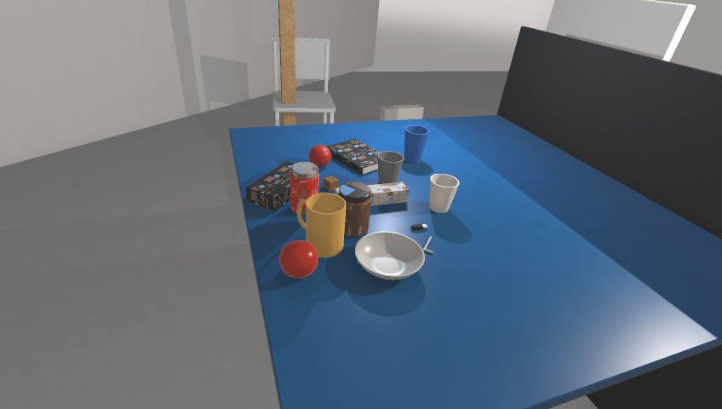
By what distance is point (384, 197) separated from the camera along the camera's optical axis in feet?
3.345

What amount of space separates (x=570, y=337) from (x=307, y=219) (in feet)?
1.779

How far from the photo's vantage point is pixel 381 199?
3.351 ft

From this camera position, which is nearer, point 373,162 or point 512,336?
point 512,336

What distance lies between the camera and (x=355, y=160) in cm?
119.3

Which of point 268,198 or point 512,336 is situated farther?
point 268,198

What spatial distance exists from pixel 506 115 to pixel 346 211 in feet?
3.859

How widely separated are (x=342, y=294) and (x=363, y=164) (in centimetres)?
52.7

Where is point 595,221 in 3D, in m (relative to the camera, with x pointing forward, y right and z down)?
(1.049, 0.637, 0.045)

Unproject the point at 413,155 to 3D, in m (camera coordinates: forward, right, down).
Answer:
(1.241, 0.168, -0.157)

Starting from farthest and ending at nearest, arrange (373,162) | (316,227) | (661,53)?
(661,53) > (373,162) > (316,227)

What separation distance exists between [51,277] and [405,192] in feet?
5.782

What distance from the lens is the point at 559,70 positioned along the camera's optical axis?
4.700 ft

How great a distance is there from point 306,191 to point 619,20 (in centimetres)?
155.4

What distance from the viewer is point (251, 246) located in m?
0.844

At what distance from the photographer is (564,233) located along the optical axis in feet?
3.237

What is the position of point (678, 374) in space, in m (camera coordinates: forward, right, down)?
(1.164, 0.957, 0.513)

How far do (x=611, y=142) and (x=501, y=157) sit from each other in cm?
34.4

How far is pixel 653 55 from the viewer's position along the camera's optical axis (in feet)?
4.877

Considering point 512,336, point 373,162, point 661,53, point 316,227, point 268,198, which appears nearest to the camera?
point 512,336

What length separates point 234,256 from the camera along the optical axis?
2003mm

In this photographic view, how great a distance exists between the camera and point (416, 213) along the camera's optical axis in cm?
100.9
